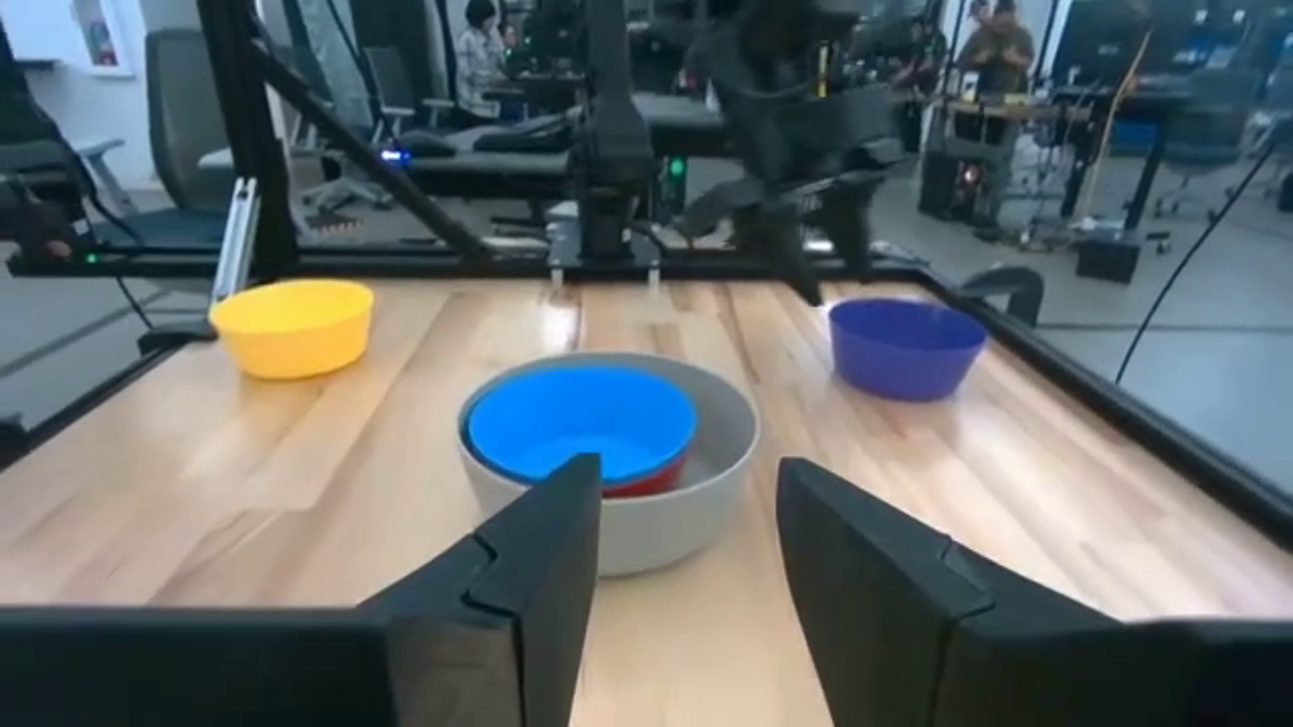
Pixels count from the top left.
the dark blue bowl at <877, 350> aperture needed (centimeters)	10.5
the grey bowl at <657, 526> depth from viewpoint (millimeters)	303
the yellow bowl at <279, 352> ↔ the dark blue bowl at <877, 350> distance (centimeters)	44.6
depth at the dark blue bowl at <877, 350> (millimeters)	487
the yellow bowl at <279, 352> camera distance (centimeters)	48.7
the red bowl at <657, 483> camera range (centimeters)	31.6
